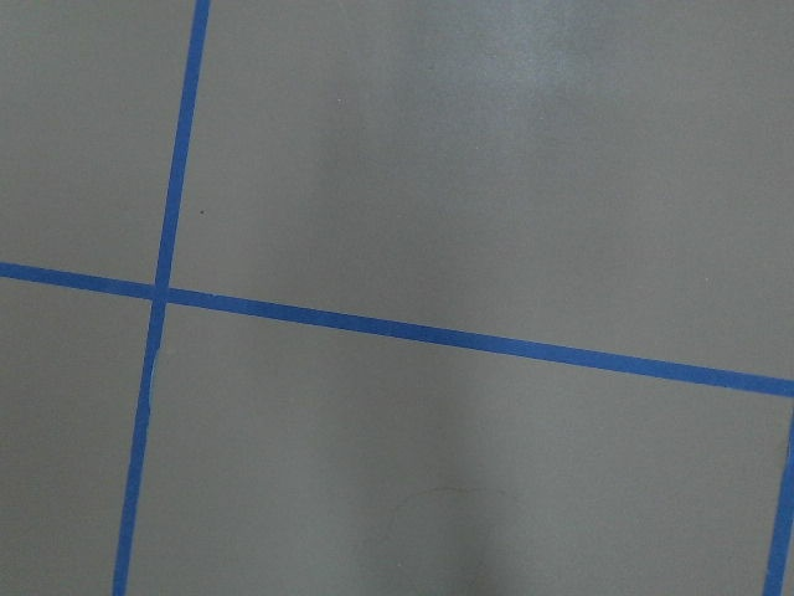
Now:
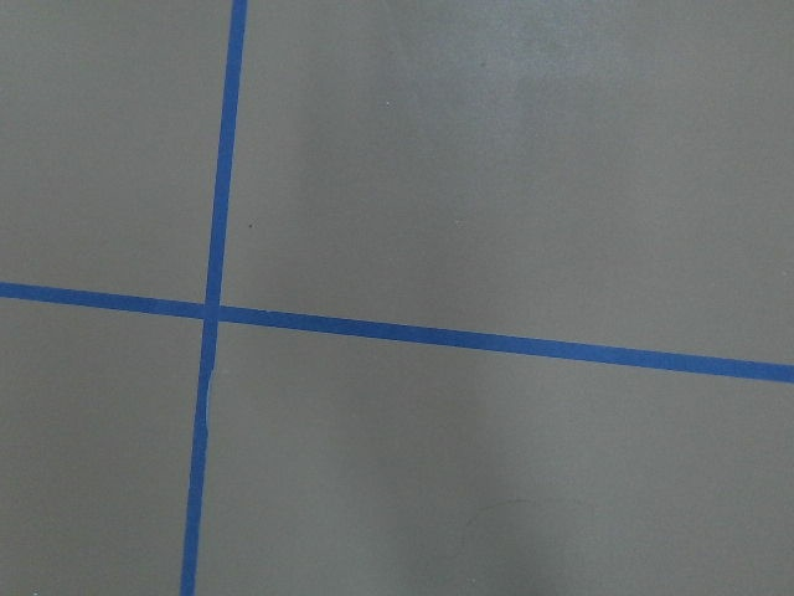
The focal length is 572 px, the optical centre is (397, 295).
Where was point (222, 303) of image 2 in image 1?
[171, 285]
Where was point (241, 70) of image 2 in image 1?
[201, 61]
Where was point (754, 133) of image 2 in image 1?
[686, 146]
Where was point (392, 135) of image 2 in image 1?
[343, 131]
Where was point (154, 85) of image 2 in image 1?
[117, 71]
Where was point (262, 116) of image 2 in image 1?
[219, 106]
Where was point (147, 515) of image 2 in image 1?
[87, 490]
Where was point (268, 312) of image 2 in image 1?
[215, 296]
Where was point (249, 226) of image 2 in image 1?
[201, 212]
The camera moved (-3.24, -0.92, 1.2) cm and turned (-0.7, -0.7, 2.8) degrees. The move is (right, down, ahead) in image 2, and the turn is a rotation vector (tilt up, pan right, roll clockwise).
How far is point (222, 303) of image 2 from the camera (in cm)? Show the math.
Match in image 1: (171, 285)
Lens distortion: small
With the camera's turn undone = (171, 285) rotated by (0.7, 0.7, -2.8) degrees = (179, 289)
Parallax in x = 179 - 222 = -43 px
Pixels from centre = 179 - 397 = -218 px
Depth = (focal length × move right - pixels from centre × move ahead) / parallax = (572 × (-3.24) - (-218) × 1.2) / (-43) = (-1853.28 - (-261.6)) / (-43) = -1591.68 / (-43) = 37.0 cm
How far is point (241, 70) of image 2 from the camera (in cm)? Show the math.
Match in image 1: (201, 61)
Lens distortion: small
With the camera's turn undone = (201, 61) rotated by (0.7, 0.7, -2.8) degrees = (196, 64)
Parallax in x = 196 - 241 = -45 px
Pixels from centre = 196 - 397 = -201 px
Depth = (focal length × move right - pixels from centre × move ahead) / parallax = (572 × (-3.24) - (-201) × 1.2) / (-45) = (-1853.28 - (-241.2)) / (-45) = -1612.08 / (-45) = 35.8 cm
